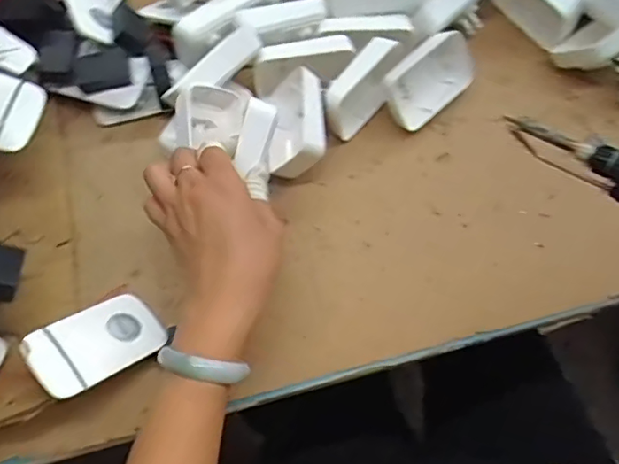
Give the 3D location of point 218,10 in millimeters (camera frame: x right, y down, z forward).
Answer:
(-93, -226, 572)

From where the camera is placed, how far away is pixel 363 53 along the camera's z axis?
1.658 feet

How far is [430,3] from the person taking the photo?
0.564 m

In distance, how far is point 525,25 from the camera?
591 mm

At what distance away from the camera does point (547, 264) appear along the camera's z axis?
494 millimetres

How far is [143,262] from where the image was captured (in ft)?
1.560

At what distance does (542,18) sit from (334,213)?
314mm

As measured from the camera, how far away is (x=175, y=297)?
0.461 m

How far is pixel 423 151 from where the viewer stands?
1.750 ft

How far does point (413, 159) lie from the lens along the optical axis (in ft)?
1.732

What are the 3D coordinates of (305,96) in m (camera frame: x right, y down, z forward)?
(-0.003, -0.120, 0.501)

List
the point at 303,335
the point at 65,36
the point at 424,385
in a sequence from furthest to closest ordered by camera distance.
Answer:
1. the point at 424,385
2. the point at 65,36
3. the point at 303,335

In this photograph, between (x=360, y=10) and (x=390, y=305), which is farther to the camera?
(x=360, y=10)

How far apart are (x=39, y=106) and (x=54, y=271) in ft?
0.441

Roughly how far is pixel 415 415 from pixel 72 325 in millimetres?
341

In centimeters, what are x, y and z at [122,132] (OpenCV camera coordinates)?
(-17.6, -9.4, 53.1)

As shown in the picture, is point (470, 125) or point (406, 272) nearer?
point (406, 272)

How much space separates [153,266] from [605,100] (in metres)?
0.466

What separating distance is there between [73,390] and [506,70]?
1.619 feet

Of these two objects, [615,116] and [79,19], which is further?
[615,116]

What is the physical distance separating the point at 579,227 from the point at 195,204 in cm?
34.0

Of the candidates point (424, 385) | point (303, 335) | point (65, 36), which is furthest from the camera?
point (424, 385)

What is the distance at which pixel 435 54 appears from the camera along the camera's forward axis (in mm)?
544
